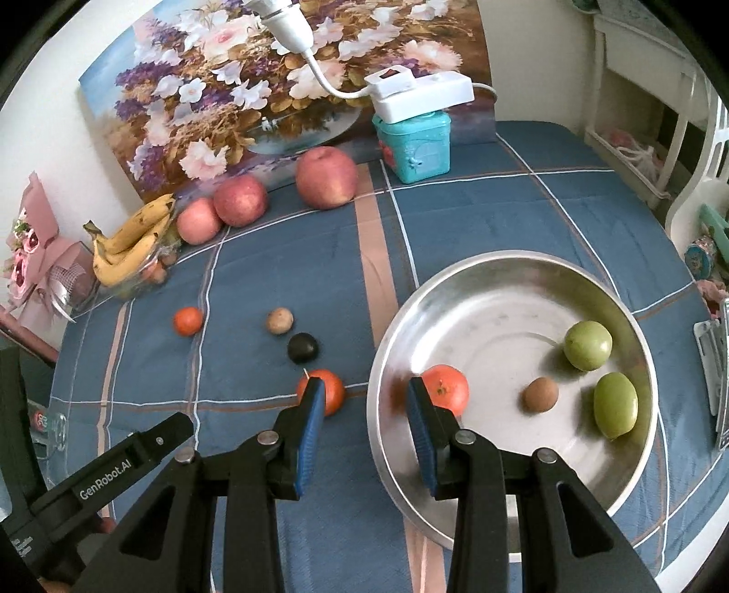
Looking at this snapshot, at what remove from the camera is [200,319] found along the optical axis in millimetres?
273

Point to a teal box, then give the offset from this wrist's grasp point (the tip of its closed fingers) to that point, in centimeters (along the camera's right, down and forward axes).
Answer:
(417, 146), offset (5.9, -22.2, 13.9)

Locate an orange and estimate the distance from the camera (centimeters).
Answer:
[333, 392], 19.1 centimeters

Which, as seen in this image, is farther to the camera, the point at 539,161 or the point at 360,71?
the point at 539,161

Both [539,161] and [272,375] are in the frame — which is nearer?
[272,375]

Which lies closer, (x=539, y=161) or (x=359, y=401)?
(x=359, y=401)

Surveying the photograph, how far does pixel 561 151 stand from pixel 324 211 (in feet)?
1.24

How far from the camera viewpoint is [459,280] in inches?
8.19

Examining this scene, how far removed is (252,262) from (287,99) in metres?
0.22

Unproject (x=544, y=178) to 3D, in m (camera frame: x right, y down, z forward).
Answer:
(0.234, -0.175, 0.276)

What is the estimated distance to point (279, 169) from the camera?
35.5 cm

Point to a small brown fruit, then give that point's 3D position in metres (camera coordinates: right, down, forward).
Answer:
(540, 395), at (0.122, 0.057, 0.159)

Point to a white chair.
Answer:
[697, 192]

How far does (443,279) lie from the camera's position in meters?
0.20

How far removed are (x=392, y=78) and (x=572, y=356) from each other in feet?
0.97

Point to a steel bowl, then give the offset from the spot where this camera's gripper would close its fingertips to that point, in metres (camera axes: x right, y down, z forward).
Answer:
(501, 283), offset (0.114, -0.061, 0.083)

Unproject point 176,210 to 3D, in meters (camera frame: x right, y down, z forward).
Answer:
(-0.288, -0.157, 0.340)

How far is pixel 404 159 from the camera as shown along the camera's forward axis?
0.28 metres

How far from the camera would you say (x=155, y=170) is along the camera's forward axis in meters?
0.31

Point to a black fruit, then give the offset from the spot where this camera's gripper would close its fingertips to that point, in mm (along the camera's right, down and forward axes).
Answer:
(302, 348), offset (-51, -8, 94)

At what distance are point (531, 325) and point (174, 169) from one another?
0.50m

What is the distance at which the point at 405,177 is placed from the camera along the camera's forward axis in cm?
30.7

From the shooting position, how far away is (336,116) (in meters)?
0.30
